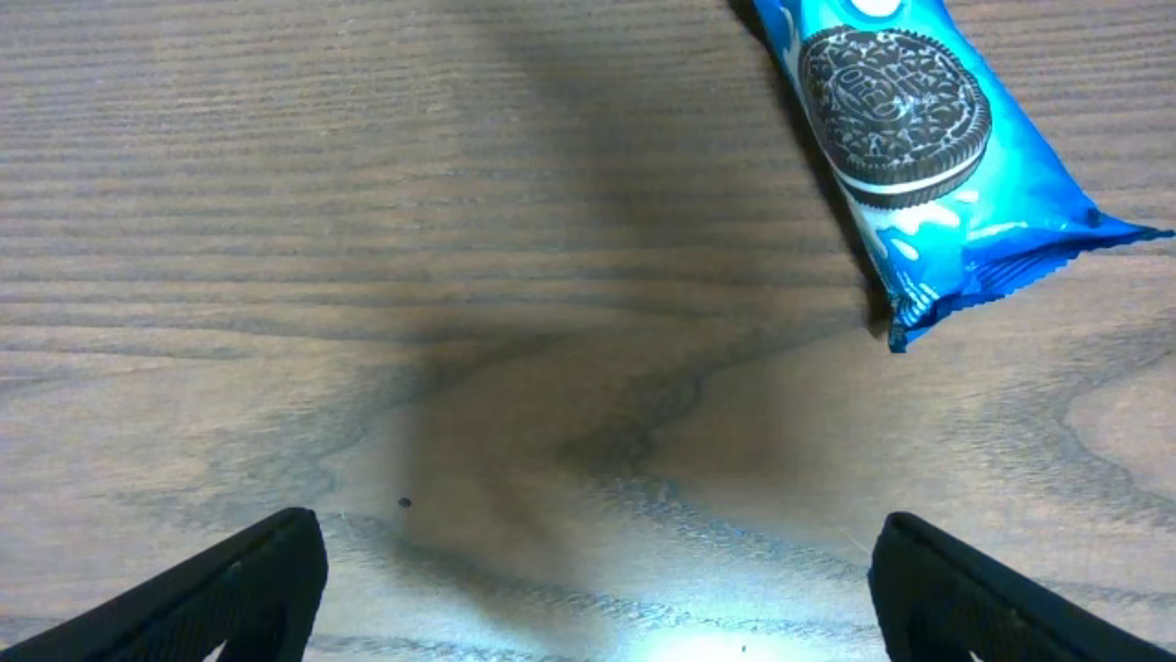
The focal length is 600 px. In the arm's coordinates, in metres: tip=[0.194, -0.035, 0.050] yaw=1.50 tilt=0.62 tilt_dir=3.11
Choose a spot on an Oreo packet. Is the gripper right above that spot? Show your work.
Oreo packet: pixel (978, 214)
Where the gripper would land: (597, 499)
Gap right in the image ≈ 0.083 m
Gap up in the image ≈ 0.064 m
Image right, in the arm's axes = (cos(yaw), sin(yaw)) = (cos(1.50), sin(1.50)) = (0.071, 0.997)
Image up, in the arm's axes = (-sin(yaw), cos(yaw)) = (-0.997, 0.071)
Move = gap right × image right + gap up × image up = 0.083 × (0.071, 0.997) + 0.064 × (-0.997, 0.071) = (-0.058, 0.087) m
Target = tip + move = (0.194, -0.035) + (-0.058, 0.087) = (0.136, 0.052) m
Length of the move = √((-0.058)² + 0.087²) = 0.105 m
Lined up (within 0.02 m)? 0.105 ≥ 0.02, so no
